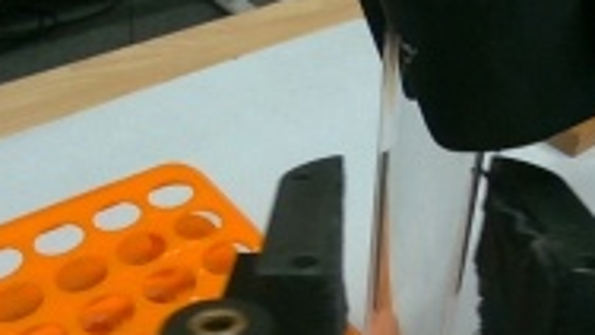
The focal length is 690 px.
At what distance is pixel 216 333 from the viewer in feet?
0.225

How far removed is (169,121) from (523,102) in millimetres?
356

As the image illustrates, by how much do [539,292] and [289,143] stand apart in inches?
12.48

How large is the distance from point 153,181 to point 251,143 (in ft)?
0.364

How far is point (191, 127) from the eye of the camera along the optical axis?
0.400 meters

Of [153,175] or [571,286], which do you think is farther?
[153,175]

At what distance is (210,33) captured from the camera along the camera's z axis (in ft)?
1.788

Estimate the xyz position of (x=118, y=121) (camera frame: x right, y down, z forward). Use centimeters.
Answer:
(-10.3, -2.6, 40.8)

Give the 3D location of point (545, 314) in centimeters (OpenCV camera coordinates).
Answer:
(2.7, 1.6, 7.1)

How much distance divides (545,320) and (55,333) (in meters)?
0.187

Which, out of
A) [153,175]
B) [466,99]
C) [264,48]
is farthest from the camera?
[264,48]

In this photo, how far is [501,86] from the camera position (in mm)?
62

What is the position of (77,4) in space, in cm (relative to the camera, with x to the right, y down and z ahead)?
(-63.5, -47.3, 206.4)

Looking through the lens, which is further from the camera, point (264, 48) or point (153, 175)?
point (264, 48)

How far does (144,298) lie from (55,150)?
18.2 centimetres

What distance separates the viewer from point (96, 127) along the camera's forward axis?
0.402 meters

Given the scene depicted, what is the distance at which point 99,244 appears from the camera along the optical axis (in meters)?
0.254

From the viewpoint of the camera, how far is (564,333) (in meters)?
0.070

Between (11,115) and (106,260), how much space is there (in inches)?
9.68

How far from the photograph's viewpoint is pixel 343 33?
1.629 ft

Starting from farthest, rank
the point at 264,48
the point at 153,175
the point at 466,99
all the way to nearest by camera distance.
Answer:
the point at 264,48 → the point at 153,175 → the point at 466,99

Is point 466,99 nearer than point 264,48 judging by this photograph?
Yes

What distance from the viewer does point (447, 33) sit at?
0.199 feet
